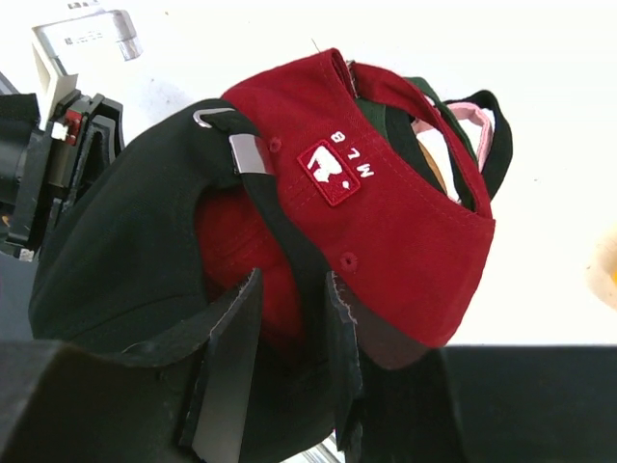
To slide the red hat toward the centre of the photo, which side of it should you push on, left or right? Right.
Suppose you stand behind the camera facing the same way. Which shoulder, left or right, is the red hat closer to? Right.
